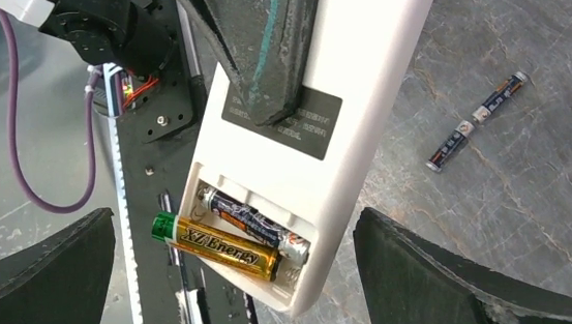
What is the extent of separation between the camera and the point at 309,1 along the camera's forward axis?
0.112 m

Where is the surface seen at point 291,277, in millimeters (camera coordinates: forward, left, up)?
(134, -1, -34)

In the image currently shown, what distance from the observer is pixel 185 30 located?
1.560 feet

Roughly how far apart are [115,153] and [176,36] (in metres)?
0.143

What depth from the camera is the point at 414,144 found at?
0.351 metres

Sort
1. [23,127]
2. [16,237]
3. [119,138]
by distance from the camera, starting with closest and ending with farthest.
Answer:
[119,138] < [16,237] < [23,127]

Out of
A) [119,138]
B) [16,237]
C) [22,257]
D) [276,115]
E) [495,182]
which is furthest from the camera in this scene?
[16,237]

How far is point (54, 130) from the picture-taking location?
1.742 ft

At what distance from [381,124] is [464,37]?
0.274 meters

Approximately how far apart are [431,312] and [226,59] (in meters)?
0.080

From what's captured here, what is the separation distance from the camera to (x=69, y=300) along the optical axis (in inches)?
4.08

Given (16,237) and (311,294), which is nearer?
(311,294)

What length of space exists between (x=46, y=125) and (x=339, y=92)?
0.533 meters

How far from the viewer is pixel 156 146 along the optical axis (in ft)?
1.481

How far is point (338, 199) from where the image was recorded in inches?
4.72

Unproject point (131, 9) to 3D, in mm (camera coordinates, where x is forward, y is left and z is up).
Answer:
(412, 146, 145)

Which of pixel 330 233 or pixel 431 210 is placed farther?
pixel 431 210

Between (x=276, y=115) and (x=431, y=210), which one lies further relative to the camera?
(x=431, y=210)

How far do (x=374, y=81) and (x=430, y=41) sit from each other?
0.917 ft

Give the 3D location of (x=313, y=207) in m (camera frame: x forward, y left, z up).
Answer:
(0.122, -0.007, -0.012)

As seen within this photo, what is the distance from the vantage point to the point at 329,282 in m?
0.353

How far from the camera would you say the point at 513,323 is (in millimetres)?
67

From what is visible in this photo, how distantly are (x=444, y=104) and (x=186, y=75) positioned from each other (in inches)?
9.71
